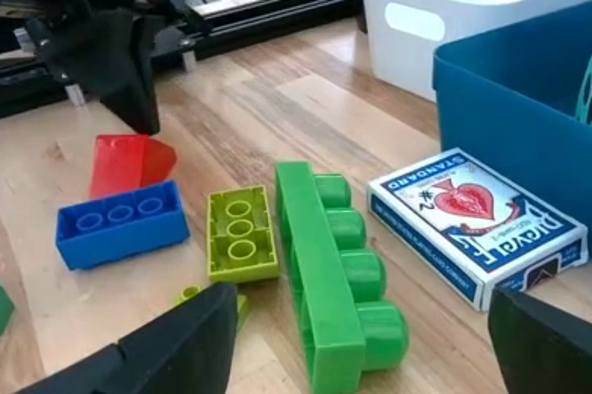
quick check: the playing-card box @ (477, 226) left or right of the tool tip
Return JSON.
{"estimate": "right"}

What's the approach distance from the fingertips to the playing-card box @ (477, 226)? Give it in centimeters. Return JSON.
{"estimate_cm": 12.7}

